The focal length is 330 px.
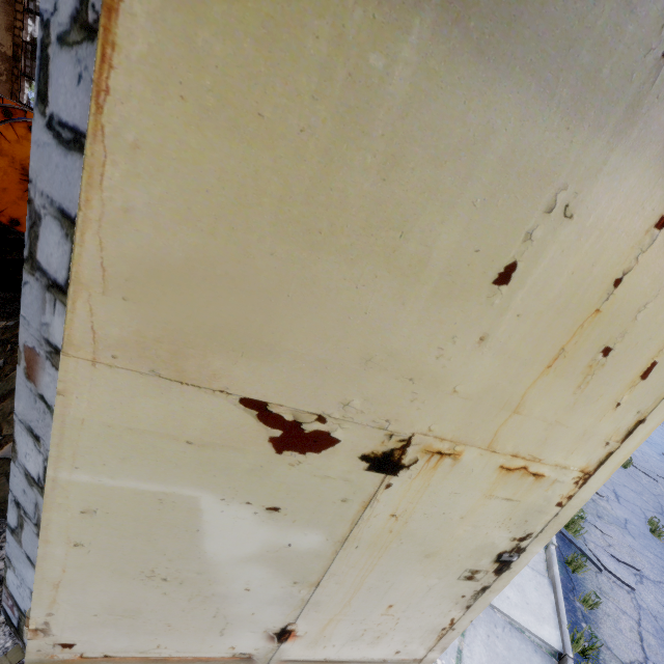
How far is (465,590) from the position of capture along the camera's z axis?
7.24ft

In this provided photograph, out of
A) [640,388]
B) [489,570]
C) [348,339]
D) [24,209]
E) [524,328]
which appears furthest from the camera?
[24,209]

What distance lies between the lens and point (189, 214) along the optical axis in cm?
99

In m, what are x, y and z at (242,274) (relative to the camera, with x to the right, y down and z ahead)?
(-0.30, -0.19, 1.09)

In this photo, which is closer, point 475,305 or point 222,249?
point 222,249

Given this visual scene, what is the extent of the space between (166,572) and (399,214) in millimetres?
2002

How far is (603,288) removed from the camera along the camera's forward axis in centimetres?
133

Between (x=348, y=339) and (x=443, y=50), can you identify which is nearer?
(x=443, y=50)

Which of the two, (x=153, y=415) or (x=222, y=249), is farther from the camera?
(x=153, y=415)

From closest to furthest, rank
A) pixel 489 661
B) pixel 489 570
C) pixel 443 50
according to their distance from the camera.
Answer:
pixel 443 50 → pixel 489 570 → pixel 489 661

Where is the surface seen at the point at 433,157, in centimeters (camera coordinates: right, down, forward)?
(31, -54, 103)

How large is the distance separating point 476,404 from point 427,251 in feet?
2.51

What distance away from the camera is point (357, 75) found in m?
0.91

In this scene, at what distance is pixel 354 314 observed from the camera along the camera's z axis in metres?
1.22

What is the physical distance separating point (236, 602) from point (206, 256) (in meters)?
1.95

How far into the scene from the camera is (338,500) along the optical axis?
164 cm

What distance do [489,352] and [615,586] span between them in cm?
606

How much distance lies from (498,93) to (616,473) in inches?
432

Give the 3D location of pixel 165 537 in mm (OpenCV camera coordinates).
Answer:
(-786, 972, 1567)

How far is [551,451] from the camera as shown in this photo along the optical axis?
1724mm

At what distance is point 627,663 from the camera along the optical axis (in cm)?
378

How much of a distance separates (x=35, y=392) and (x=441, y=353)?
5.31 feet

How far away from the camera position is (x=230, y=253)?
106 cm
